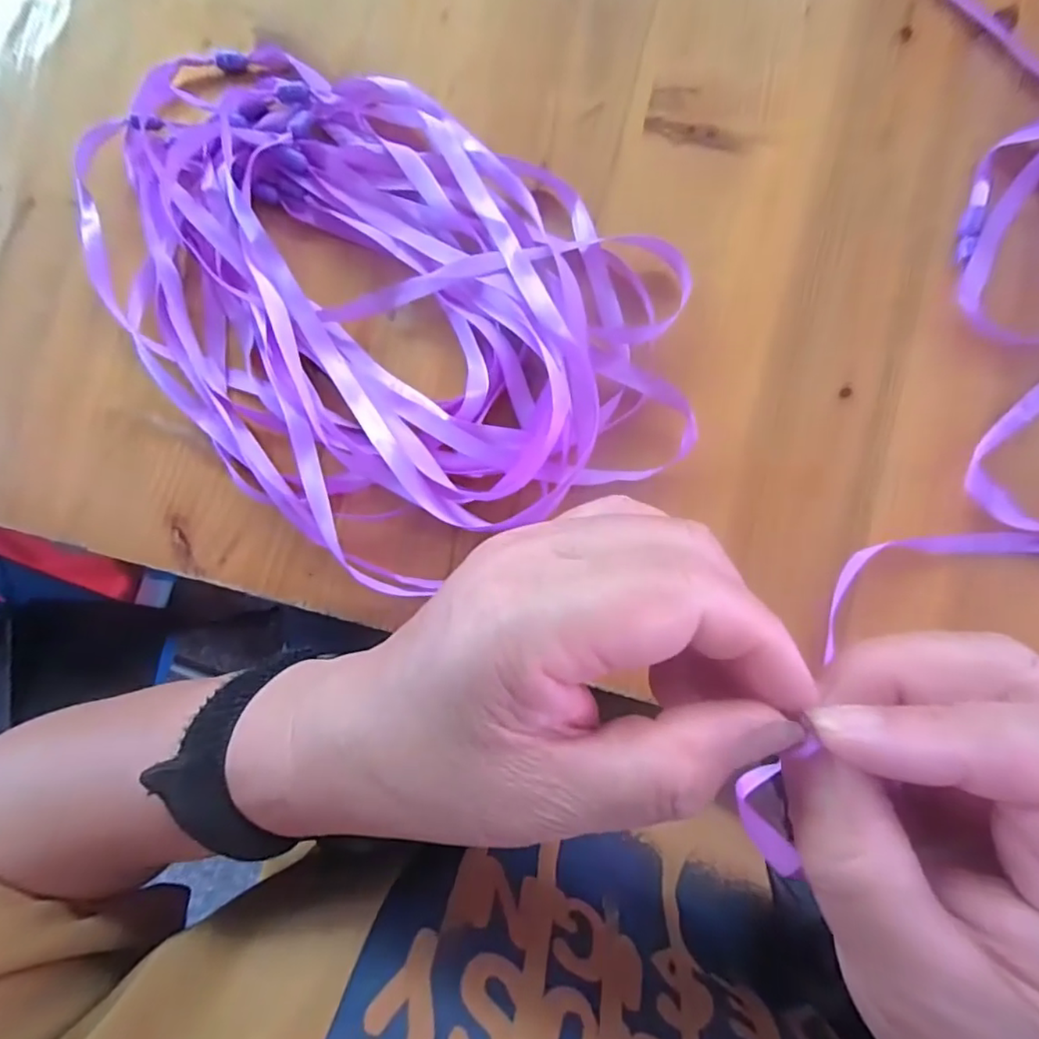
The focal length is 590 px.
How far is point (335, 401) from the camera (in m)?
0.264
